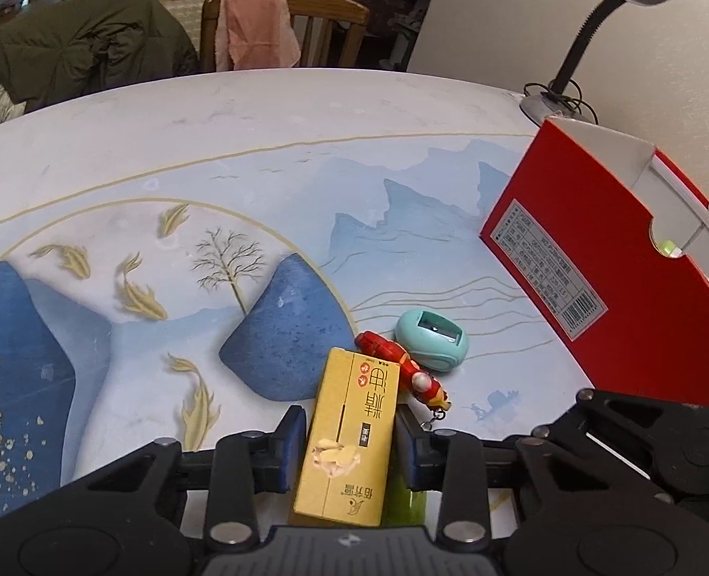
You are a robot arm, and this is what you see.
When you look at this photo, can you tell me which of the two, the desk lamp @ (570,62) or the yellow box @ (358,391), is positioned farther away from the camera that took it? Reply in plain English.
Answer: Of the desk lamp @ (570,62) and the yellow box @ (358,391), the one with the larger depth is the desk lamp.
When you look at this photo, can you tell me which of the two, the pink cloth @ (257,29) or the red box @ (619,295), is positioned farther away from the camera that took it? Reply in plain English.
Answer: Of the pink cloth @ (257,29) and the red box @ (619,295), the one with the larger depth is the pink cloth.
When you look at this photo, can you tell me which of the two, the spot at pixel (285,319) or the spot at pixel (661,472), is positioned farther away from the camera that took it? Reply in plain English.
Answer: Of the spot at pixel (285,319) and the spot at pixel (661,472), the one with the larger depth is the spot at pixel (285,319).
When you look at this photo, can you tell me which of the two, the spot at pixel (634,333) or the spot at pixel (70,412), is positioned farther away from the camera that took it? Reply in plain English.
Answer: Of the spot at pixel (634,333) and the spot at pixel (70,412), the one with the larger depth is the spot at pixel (634,333).
